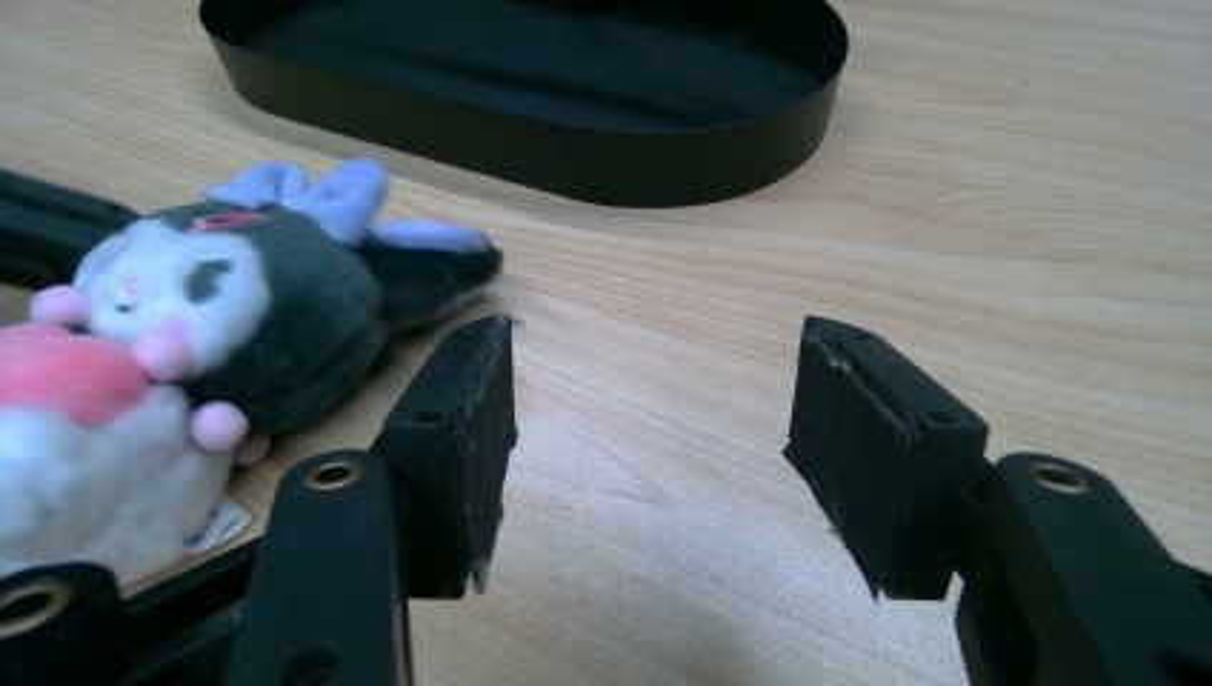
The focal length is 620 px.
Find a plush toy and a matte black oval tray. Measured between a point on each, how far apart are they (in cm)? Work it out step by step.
Plush toy: pixel (255, 290), depth ~ 13.6 cm
Matte black oval tray: pixel (633, 104), depth ~ 26.4 cm
Gap in the image plane ~ 12.7 cm
Depth gap = 26.4 - 13.6 = 12.8 cm
Distance = sqrt(gap in the image plane**2 + depth gap**2) = sqrt(12.7**2 + 12.8**2) = 18.0 cm
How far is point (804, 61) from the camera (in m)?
0.276
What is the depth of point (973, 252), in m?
0.202
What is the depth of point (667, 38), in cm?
30.1
